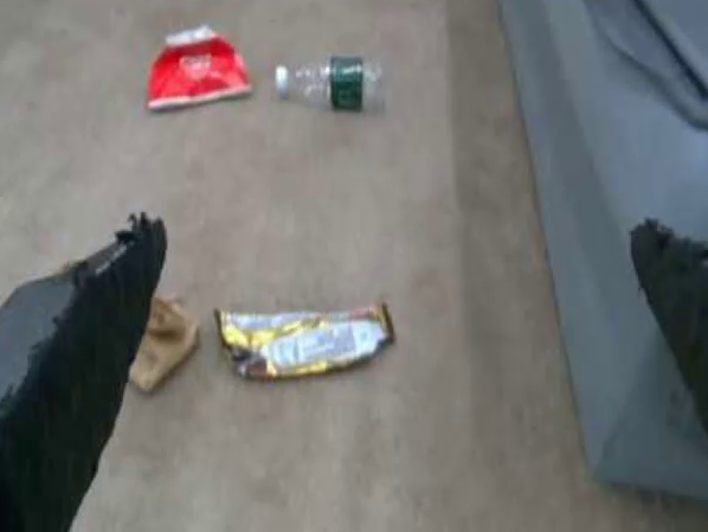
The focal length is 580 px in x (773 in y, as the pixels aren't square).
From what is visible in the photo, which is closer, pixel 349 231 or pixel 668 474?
pixel 668 474

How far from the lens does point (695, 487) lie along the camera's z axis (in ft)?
1.835

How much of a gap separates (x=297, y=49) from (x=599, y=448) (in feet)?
2.518

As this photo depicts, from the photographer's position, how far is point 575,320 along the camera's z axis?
0.649 m

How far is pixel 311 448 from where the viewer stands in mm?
591

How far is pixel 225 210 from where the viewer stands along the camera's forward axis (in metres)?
0.796

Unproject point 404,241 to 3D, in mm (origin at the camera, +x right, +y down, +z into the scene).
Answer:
(70, -26, 789)

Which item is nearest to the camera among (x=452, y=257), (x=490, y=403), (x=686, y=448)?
(x=686, y=448)

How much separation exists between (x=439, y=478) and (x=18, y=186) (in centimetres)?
63.1

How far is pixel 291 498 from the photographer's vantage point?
1.827 feet

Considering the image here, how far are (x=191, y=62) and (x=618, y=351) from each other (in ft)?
2.375

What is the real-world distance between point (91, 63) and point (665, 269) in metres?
1.057

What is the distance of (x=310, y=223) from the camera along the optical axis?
0.795 metres

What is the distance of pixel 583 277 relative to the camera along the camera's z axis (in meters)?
0.633

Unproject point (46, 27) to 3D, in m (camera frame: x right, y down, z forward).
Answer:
(-0.573, -0.334, 1.060)

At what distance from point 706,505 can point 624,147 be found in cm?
30.7

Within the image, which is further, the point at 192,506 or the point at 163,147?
the point at 163,147

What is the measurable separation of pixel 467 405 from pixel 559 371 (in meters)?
0.125

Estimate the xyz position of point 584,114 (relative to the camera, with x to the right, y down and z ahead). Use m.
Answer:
(0.236, -0.117, 0.583)

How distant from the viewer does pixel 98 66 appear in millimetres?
991

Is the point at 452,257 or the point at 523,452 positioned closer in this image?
the point at 523,452

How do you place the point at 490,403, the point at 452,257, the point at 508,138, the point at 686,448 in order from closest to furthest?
the point at 686,448
the point at 490,403
the point at 452,257
the point at 508,138

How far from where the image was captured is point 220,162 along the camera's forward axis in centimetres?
85.7
